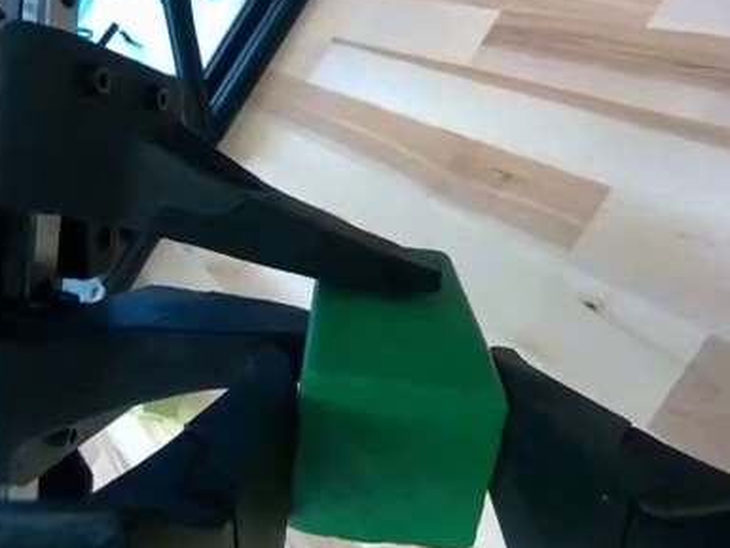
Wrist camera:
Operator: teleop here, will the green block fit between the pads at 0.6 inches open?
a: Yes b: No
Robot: b: No
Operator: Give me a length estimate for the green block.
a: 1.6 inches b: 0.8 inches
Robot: a: 1.6 inches
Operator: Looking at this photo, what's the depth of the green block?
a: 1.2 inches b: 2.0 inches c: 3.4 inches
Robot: c: 3.4 inches
